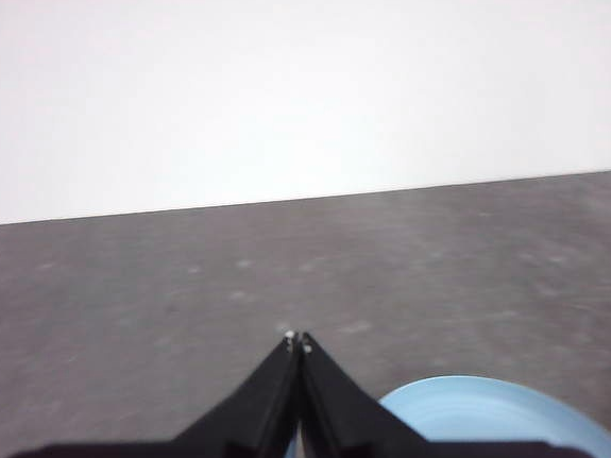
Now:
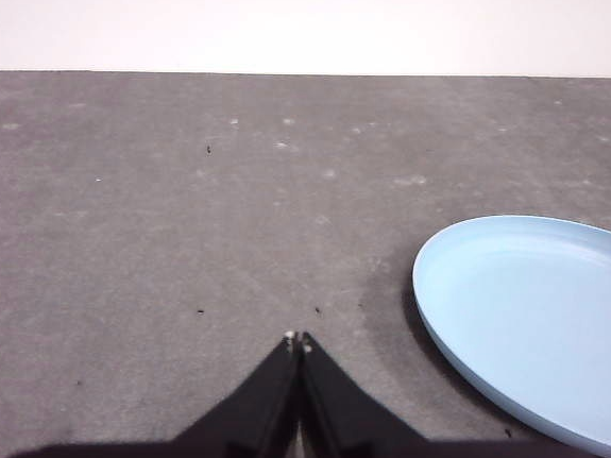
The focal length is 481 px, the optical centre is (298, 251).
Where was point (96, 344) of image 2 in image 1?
out of view
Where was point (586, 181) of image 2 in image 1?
[509, 311]
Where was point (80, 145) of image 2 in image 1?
[47, 318]
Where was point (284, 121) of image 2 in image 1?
[240, 264]
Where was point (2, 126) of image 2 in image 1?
out of view
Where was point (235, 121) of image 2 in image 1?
[193, 269]
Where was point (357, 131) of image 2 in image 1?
[307, 269]
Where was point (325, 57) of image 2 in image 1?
[275, 186]
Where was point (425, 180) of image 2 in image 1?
[368, 325]
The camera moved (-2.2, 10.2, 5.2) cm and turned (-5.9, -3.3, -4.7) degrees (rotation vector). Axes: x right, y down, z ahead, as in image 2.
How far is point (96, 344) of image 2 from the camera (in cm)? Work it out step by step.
Match in image 1: out of view, so can't triangulate
Depth ≈ 27.0 cm
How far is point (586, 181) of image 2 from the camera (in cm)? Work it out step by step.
Match in image 1: (509, 311)
Lens distortion: small
Corrected for the turn = (509, 311) rotated by (5.9, 3.3, 4.7) degrees = (537, 281)
Shift in y = 281 - 181 = 100 px
Pixels from centre = 281 - 251 = 30 px
Depth = (focal length × move down - pixels from centre × move ahead) / shift = (481 × 10.2 - 30 × 5.2) / 100 = (4906.2 - 156) / 100 = 4750.2 / 100 = 47.5 cm
